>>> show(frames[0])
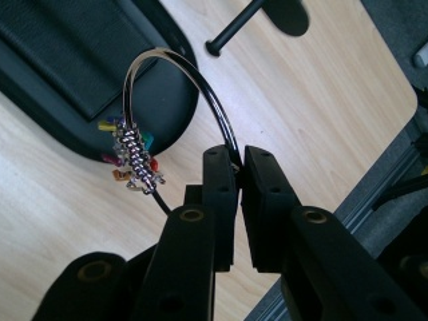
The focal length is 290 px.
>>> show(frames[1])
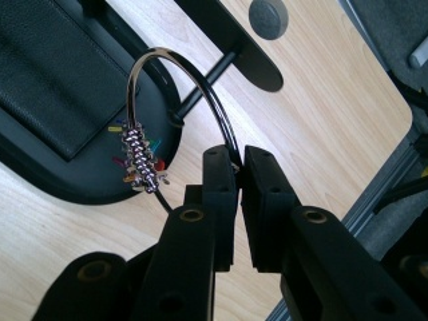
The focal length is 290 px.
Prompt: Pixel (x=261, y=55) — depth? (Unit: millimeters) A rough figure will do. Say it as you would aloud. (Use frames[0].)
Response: Three hundred thirty-six millimetres

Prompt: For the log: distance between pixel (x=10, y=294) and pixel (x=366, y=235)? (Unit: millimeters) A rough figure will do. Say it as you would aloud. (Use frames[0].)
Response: One thousand three hundred fifty-one millimetres

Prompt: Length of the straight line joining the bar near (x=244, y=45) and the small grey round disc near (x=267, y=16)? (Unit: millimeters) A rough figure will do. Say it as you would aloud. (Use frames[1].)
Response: Two hundred thirty-eight millimetres

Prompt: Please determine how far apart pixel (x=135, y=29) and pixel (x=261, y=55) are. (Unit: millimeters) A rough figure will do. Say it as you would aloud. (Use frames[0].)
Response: One hundred forty-two millimetres

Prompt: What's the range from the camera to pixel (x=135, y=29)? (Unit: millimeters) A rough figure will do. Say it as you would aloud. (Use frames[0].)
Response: Two hundred eighty-seven millimetres

